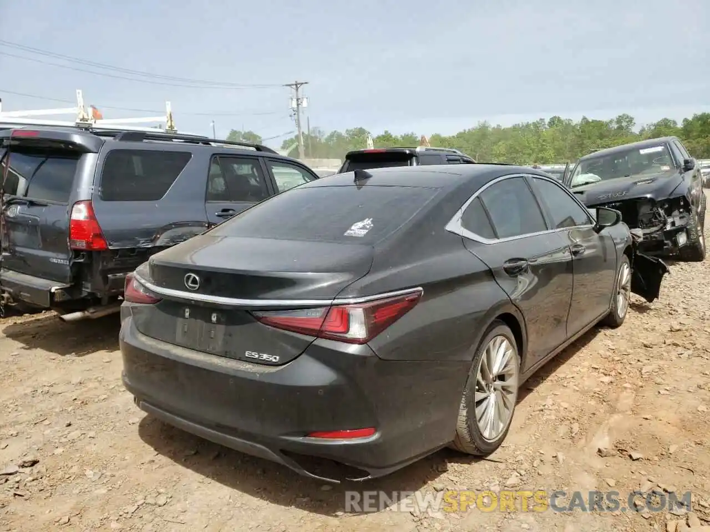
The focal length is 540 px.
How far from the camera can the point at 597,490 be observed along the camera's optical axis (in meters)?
2.73

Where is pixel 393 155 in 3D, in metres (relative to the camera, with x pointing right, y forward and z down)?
(0.52, 7.26, -1.48)

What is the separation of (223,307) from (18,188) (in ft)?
11.8

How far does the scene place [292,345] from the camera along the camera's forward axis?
7.45 ft

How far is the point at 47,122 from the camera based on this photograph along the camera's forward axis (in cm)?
891

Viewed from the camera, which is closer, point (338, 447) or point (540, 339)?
point (338, 447)

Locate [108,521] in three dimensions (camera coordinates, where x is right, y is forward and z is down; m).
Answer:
(-1.13, 2.49, 1.18)

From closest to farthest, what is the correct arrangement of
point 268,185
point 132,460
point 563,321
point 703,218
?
point 132,460
point 563,321
point 268,185
point 703,218

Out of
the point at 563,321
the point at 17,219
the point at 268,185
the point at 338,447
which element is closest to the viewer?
the point at 338,447

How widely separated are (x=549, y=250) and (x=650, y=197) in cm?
477

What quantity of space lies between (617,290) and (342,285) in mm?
3711

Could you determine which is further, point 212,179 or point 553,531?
point 212,179

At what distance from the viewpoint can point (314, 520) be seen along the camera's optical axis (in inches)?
98.0

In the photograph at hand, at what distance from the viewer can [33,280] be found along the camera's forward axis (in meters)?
4.62

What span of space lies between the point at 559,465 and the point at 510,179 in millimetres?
1826

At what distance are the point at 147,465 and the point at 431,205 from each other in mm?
2095

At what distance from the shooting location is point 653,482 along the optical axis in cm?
276

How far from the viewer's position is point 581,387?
397cm

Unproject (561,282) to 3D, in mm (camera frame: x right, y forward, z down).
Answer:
(1412, 3707, 112)

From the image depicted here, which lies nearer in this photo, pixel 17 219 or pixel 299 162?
pixel 17 219

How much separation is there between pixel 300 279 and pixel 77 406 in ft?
7.71

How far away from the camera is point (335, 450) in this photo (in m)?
2.25

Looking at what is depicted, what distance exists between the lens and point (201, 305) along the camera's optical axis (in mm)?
2516
